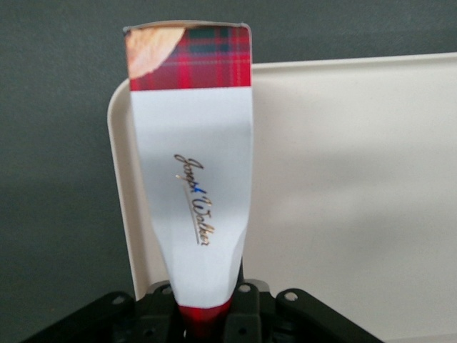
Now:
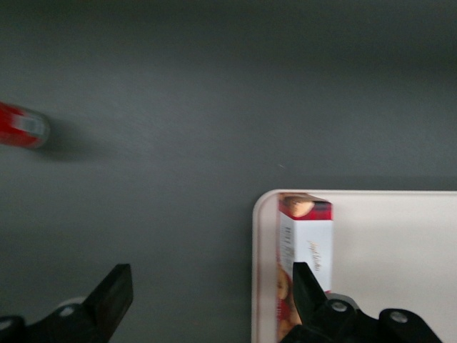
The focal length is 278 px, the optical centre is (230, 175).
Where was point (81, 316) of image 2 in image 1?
on the gripper
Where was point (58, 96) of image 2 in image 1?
out of view
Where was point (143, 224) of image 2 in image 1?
out of view
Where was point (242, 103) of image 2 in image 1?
out of view
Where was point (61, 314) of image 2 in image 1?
on the gripper
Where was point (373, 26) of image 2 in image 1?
out of view
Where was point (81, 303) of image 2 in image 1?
on the gripper
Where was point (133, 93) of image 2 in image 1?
out of view
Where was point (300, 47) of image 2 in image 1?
out of view
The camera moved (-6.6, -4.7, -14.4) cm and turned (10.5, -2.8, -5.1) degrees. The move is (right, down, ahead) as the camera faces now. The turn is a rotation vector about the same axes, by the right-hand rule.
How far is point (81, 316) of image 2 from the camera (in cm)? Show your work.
Match in image 1: it moves with the camera, so can't triangulate
Depth ≈ 10.2 cm
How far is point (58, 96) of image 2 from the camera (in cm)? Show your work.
Match in image 1: out of view, so can't triangulate
Depth ≈ 34.1 cm
